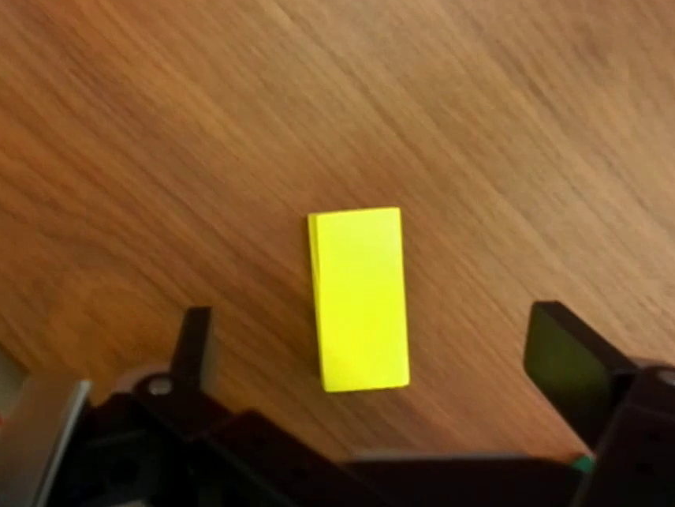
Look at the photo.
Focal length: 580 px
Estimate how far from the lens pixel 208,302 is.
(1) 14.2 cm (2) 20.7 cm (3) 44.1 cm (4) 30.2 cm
2
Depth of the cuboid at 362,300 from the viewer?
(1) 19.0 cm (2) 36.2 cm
1
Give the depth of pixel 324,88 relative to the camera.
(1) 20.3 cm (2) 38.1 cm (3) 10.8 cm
1
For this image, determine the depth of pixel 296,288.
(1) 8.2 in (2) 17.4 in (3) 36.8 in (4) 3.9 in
1
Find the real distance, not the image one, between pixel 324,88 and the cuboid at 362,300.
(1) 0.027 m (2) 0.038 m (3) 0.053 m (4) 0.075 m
4
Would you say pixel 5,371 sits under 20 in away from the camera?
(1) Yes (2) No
1
